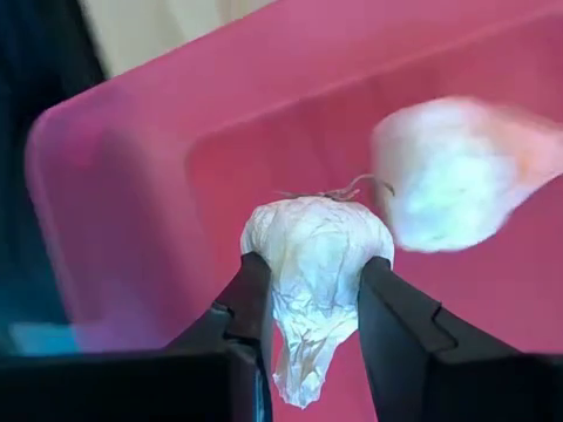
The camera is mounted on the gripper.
The depth of point 180,24 exceeds that of point 377,303 by 9.3 cm.
Point 321,155 and point 180,24 are 9.1 cm apart.
In this photo, of point 432,36 and point 154,290, the one closer to the camera is point 432,36.
Subtracting the depth of point 456,43 from that of point 321,155 gives 2.6 cm.
In this image, the depth of point 351,143 is roughly 15.1 cm.
